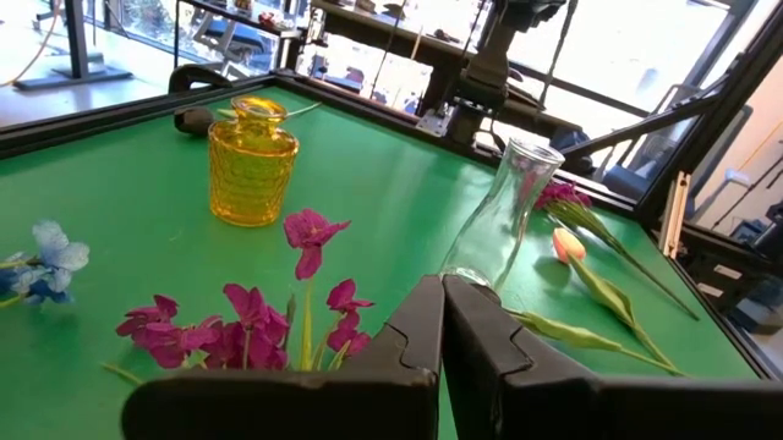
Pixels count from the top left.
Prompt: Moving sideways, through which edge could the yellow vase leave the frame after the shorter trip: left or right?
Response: left

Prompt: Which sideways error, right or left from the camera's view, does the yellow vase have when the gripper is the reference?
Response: left

